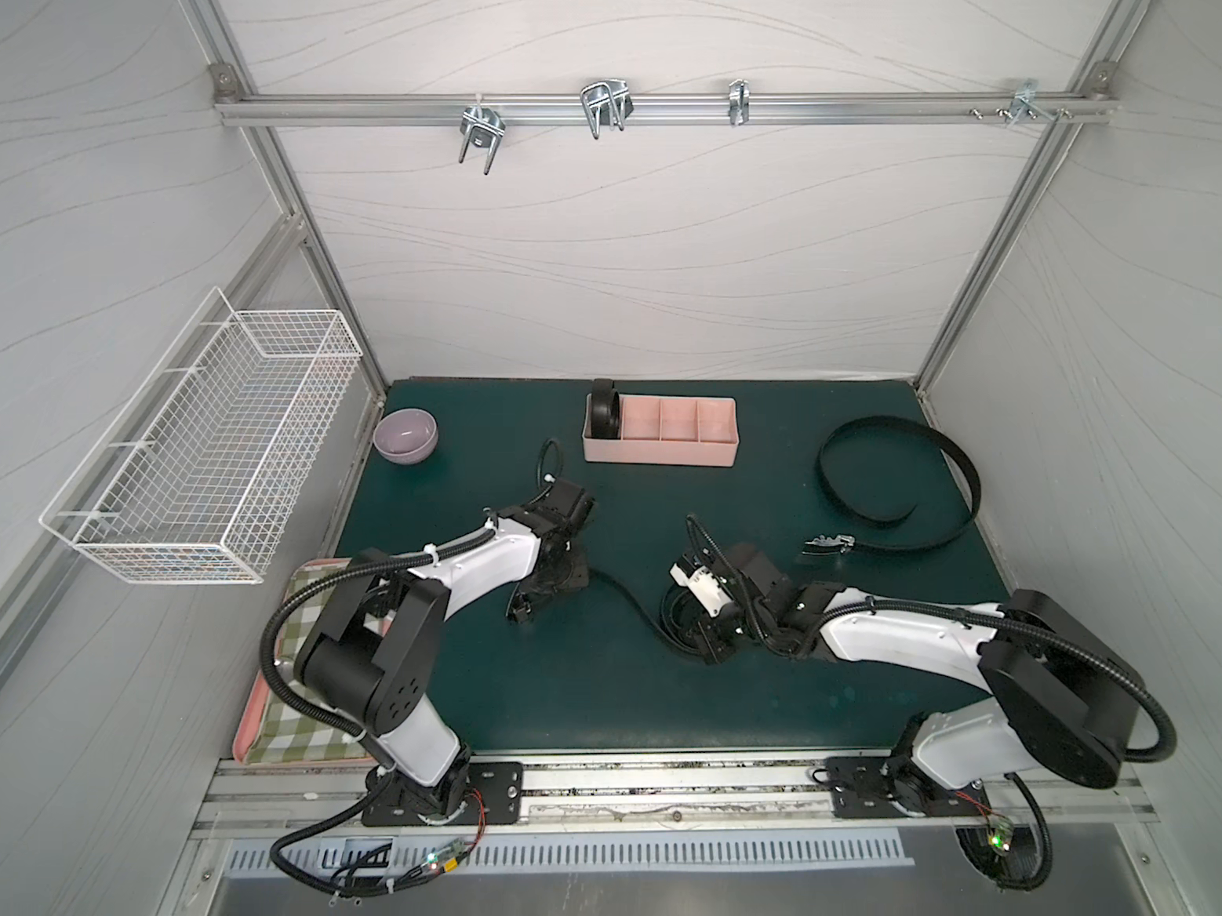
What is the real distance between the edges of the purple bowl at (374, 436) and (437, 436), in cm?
12.3
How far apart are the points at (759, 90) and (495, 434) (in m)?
0.708
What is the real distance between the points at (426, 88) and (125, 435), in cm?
59.5
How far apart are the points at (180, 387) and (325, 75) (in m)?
0.481
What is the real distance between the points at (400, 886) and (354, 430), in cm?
80.2
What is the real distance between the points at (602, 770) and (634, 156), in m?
0.902
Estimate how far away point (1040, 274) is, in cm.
93.5
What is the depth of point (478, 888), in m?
0.691
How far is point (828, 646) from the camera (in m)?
0.620
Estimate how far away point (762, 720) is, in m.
0.817
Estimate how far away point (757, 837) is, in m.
0.723
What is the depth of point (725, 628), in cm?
75.7
